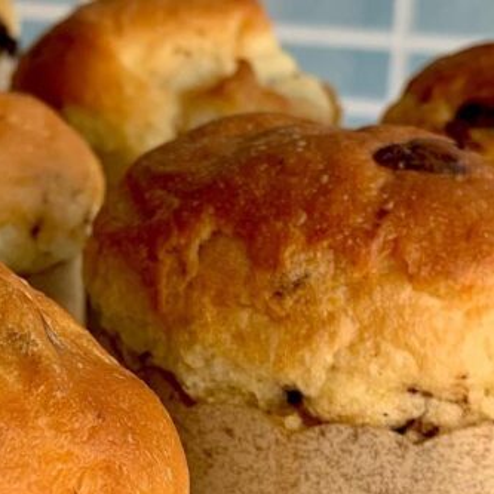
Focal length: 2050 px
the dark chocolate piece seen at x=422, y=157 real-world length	14 millimeters.
